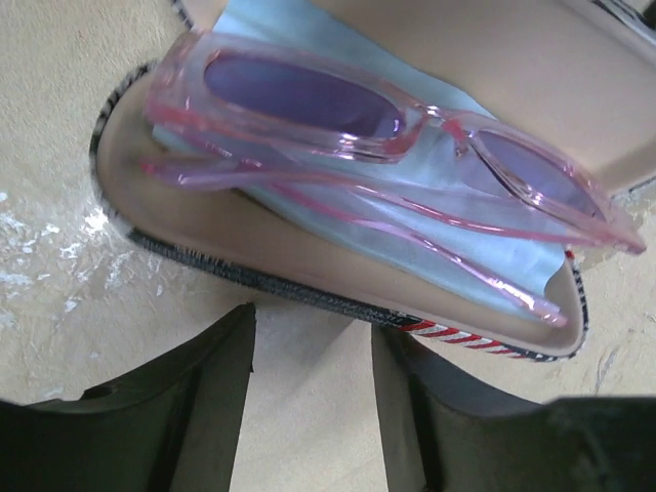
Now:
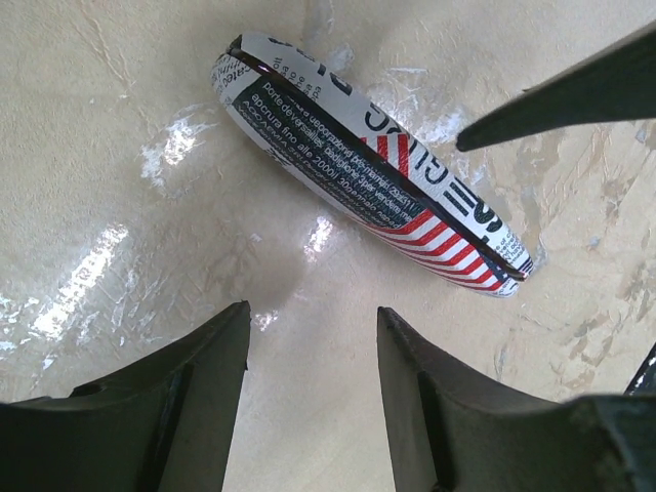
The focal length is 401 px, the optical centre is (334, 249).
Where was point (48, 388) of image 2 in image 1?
[71, 335]
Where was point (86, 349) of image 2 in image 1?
[116, 294]
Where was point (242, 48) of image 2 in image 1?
moved
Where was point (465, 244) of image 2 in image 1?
moved
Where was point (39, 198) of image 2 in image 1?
[58, 90]
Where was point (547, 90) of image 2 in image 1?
moved
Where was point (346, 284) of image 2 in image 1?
hidden
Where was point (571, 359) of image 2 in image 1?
out of view
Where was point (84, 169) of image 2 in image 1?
[120, 55]
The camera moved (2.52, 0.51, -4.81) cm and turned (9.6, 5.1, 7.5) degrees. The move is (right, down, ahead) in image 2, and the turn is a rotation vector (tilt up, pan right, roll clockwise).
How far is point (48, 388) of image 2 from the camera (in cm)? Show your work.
In image 1: (71, 335)
Lens distortion: small
With the camera's turn undone = (71, 335) rotated by (-9.6, -5.1, -7.5) degrees = (18, 459)
Shift in y = 459 - 388 = 71 px
Pixels from centre = 459 - 249 = 210 px
Depth = (focal length * move down - pixels from centre * move ahead) / shift = (401 * 0.51 - 210 * (-4.81)) / 71 = (204.51 - (-1010.1)) / 71 = 1214.61 / 71 = 17.1 cm
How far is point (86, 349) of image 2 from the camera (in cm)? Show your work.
In image 1: (116, 294)
Lens distortion: small
With the camera's turn undone = (116, 294) rotated by (-9.6, -5.1, -7.5) degrees = (70, 402)
Shift in y = 402 - 349 = 53 px
Pixels from centre = 402 - 249 = 153 px
Depth = (focal length * move down - pixels from centre * move ahead) / shift = (401 * 0.51 - 153 * (-4.81)) / 53 = (204.51 - (-735.93)) / 53 = 940.44 / 53 = 17.7 cm
